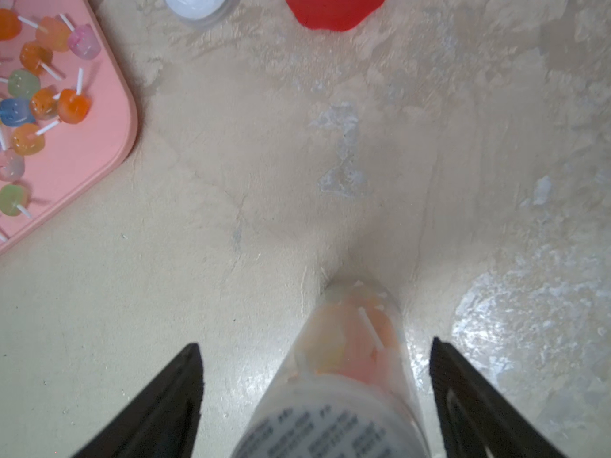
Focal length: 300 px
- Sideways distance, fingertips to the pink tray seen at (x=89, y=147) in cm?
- Approximately 17.5 cm to the left.
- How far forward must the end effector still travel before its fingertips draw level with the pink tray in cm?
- Around 15.3 cm forward.
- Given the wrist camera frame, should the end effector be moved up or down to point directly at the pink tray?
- Up, in its own frame.
